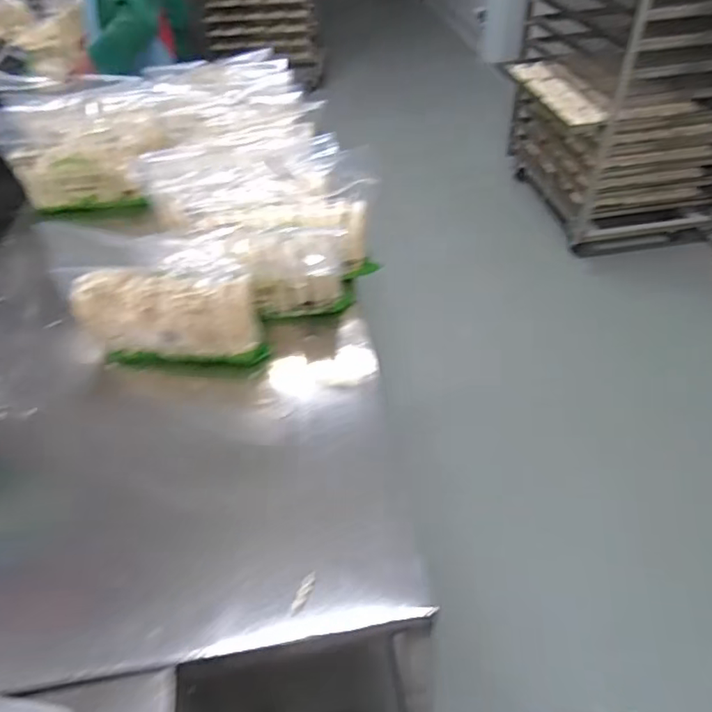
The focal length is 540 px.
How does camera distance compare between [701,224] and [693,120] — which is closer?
[693,120]

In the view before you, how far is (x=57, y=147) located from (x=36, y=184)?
102 mm

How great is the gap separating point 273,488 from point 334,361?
0.322m

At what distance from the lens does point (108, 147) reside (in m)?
1.275

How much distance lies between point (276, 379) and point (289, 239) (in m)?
0.261

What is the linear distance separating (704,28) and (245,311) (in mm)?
2114

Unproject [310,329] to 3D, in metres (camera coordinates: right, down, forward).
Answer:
(-0.085, -0.049, 1.007)

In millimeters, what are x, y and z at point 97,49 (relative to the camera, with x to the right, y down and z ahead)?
(-874, -1037, 1833)

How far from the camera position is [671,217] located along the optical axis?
2.454 m

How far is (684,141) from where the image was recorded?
2170 millimetres

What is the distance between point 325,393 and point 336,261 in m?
0.239

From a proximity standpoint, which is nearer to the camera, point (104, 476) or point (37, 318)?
point (104, 476)

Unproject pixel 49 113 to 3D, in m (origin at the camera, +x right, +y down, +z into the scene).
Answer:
(-0.767, -0.605, 1.353)

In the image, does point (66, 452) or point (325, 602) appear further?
point (66, 452)

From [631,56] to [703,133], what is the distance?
2.092 feet

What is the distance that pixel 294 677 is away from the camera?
3.861ft

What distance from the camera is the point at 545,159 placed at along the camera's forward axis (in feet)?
8.191

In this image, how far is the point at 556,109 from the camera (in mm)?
2019

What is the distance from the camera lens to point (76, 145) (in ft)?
4.266

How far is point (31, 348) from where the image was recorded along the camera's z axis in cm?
101.2

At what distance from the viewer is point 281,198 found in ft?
3.409

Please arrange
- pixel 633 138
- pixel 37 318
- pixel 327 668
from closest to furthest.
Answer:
pixel 37 318 < pixel 327 668 < pixel 633 138

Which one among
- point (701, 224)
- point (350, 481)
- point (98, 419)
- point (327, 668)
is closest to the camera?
point (350, 481)
